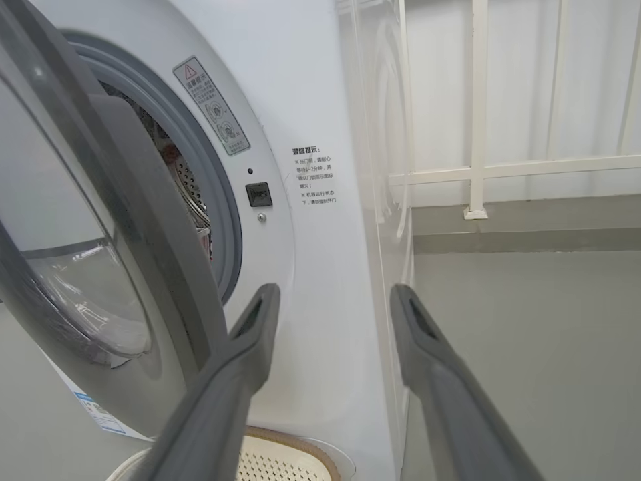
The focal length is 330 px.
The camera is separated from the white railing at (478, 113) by 109.9 centimetres.
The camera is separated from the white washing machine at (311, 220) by 29.2 centimetres.
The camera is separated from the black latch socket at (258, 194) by 32.0 centimetres.
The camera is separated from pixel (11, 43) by 15.3 centimetres.
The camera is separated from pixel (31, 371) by 92.6 centimetres.
